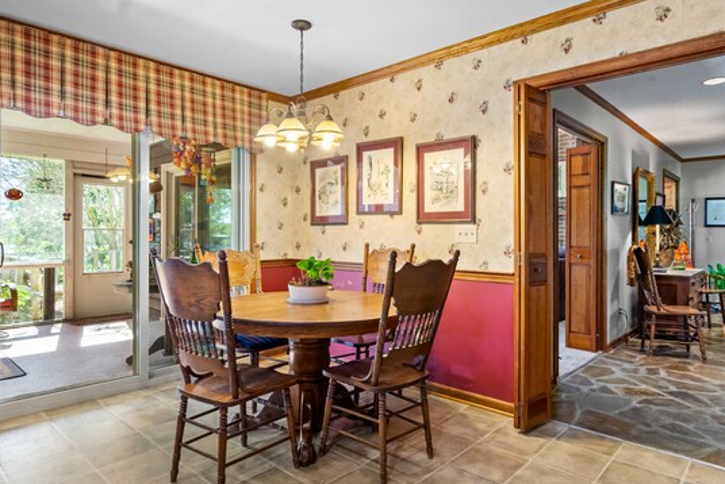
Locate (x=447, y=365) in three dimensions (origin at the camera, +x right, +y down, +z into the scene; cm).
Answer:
(62, 90, 347)

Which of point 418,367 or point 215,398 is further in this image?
point 418,367

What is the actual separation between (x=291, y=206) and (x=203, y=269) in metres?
2.66

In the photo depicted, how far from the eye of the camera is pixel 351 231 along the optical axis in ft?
13.9

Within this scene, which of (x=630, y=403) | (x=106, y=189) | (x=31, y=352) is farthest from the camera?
(x=106, y=189)

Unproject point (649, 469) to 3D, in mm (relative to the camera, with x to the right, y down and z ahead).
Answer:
(1452, 1151, 2356)

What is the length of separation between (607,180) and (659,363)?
1822mm

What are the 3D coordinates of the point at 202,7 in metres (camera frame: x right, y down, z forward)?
(-0.93, -1.37, 2.83)

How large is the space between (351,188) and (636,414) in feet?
9.00

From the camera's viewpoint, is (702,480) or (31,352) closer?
(702,480)

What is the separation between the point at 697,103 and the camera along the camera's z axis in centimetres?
468

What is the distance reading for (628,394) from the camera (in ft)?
11.4

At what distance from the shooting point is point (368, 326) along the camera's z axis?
7.48 ft

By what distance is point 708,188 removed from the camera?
7.87 meters

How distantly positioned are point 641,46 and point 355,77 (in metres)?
2.25

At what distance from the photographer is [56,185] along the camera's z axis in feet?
20.4

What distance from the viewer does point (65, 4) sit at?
2.84 metres

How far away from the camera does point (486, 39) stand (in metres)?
3.18

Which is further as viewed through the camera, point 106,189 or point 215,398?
point 106,189

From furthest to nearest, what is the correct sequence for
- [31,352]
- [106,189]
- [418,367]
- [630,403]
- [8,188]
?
[106,189] > [8,188] > [31,352] > [630,403] > [418,367]

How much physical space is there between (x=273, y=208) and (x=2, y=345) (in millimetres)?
3114

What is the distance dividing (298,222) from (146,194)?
142 cm

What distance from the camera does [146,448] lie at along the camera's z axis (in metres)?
2.68
